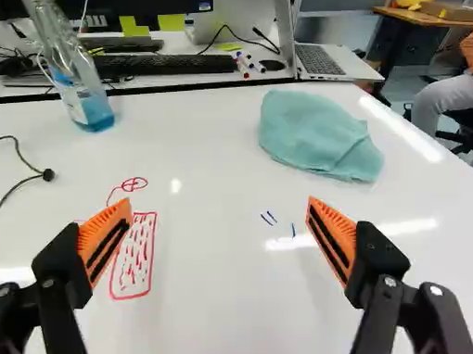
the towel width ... 7.4 inches
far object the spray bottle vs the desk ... the spray bottle
